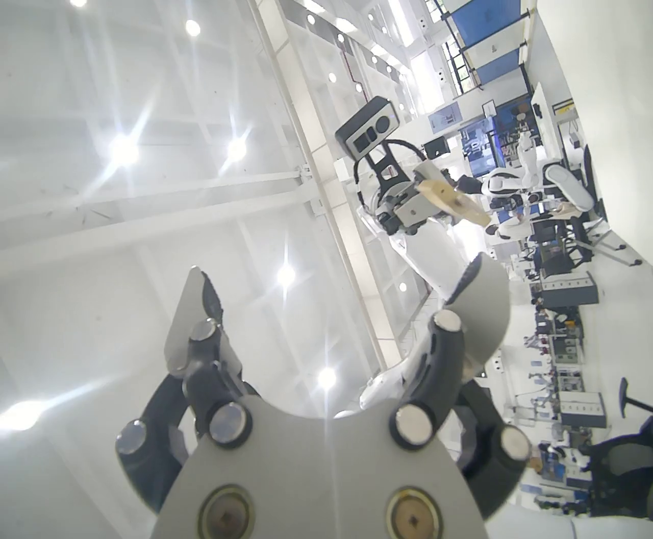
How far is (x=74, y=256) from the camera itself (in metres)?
3.044

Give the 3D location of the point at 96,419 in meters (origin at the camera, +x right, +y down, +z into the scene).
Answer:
(-3.195, 2.218, 3.058)

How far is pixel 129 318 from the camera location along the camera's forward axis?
341.0cm

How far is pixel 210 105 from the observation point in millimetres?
3908

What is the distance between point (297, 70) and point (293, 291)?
4.208 metres

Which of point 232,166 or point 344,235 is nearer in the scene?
point 232,166

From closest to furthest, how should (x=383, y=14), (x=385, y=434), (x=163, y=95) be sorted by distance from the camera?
(x=385, y=434)
(x=163, y=95)
(x=383, y=14)

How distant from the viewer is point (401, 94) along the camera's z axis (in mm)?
6767

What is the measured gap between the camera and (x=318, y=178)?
4910 millimetres

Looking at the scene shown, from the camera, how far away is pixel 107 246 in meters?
3.256

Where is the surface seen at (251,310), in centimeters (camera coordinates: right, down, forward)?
(-122.8, 84.8, 397.7)

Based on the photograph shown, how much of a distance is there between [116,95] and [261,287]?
3.434 metres

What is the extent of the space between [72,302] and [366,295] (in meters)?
4.716

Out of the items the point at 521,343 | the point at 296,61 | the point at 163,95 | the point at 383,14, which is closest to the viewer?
the point at 163,95

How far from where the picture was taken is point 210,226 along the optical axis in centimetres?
391.5

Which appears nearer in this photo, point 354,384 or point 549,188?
point 549,188

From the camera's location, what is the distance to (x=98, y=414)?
3082 millimetres

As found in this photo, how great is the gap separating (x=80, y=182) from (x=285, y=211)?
291.9cm

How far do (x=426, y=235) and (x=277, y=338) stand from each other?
414.4 centimetres

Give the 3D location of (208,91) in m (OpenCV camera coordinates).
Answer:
(-1.964, -2.761, 3.886)

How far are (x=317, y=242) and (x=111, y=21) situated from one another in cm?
454.1

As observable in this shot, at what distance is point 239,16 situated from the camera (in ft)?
13.827

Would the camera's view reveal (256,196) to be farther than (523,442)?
Yes
